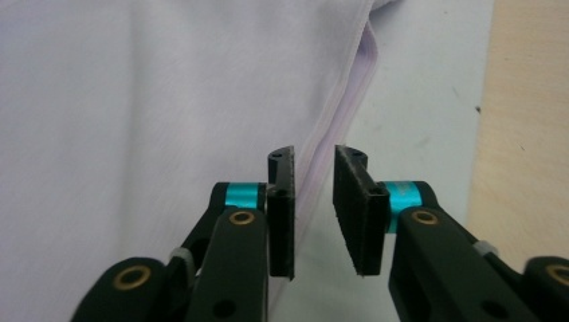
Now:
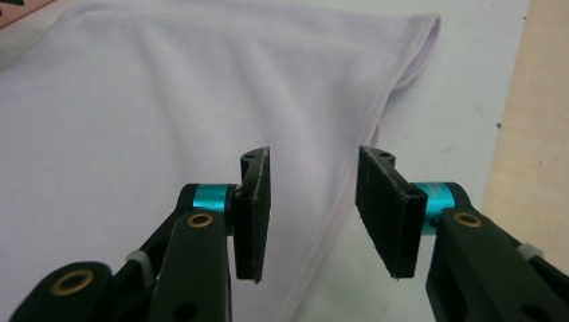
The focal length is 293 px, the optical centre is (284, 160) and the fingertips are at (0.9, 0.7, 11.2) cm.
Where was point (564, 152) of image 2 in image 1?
[546, 134]
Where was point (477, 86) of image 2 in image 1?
[451, 65]
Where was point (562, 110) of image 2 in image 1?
[540, 87]
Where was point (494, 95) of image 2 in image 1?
[471, 75]
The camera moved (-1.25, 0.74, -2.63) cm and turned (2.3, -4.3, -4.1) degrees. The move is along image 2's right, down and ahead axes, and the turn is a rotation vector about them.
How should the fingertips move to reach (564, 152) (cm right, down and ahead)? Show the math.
In image 1: (546, 134)
Lens distortion: small
With the camera's turn undone = (546, 134) rotated by (-2.3, 4.3, 4.1) degrees = (589, 165)
Disparity in x = 589 - 564 = 25 px
Pixels from centre = 589 - 284 = 305 px
Depth = (focal length * move right - pixels from centre * move ahead) / disparity = (293 * (-1.25) - 305 * (-2.63)) / 25 = (-366.25 - (-802.15)) / 25 = 435.9 / 25 = 17.4 cm
Right of the camera ~ 16.8 cm
Down from the camera ~ -0.5 cm
Offset = (right, down, depth) - fingertips = (16.8, -0.5, 17.4) - (0.9, 0.7, 11.2) = (15.9, -1.2, 6.2) cm
Between the fingers? no
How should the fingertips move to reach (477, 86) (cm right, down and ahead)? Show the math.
In image 1: (451, 65)
Lens distortion: small
With the camera's turn undone = (451, 65) rotated by (-2.3, 4.3, 4.1) degrees = (486, 87)
Disparity in x = 486 - 477 = 9 px, too small to triangulate
Depth ~ 19.4 cm
Right of the camera ~ 12.9 cm
Down from the camera ~ -5.0 cm
Offset = (right, down, depth) - fingertips = (12.9, -5.0, 19.4) - (0.9, 0.7, 11.2) = (12.0, -5.7, 8.2) cm
Between the fingers? no
